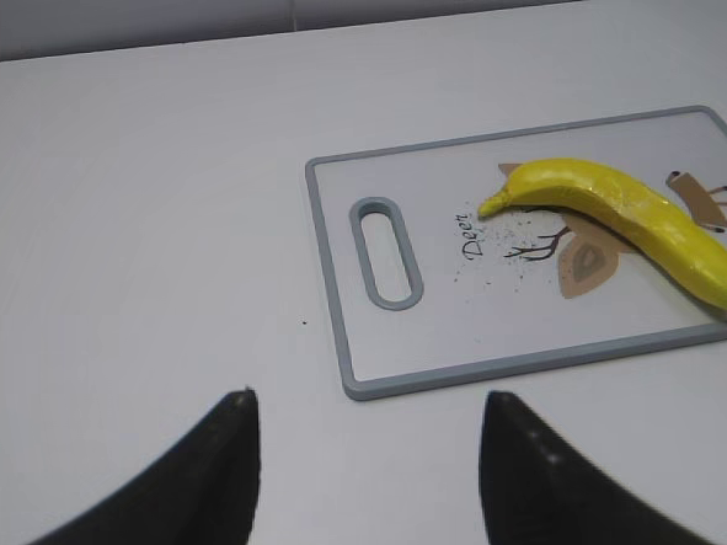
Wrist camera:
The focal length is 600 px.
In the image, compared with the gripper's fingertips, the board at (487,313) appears higher.
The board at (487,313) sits 28 cm from the gripper's fingertips.
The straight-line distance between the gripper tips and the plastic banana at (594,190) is 35 cm.
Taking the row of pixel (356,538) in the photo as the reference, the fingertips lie above it.
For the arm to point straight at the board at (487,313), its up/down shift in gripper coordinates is 9 cm down.
